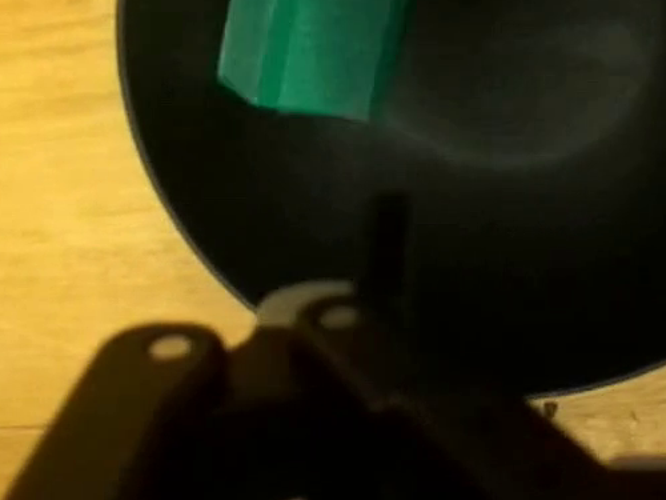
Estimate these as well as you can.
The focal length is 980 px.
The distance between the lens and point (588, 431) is 35.7 cm.
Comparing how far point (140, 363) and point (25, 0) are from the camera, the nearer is point (140, 363).
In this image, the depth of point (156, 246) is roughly 35.9 cm.
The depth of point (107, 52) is 33.0 cm.
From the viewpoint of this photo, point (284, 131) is 29.6 cm away.
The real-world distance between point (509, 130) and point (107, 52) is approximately 13.4 cm.
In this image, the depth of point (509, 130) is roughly 30.5 cm.
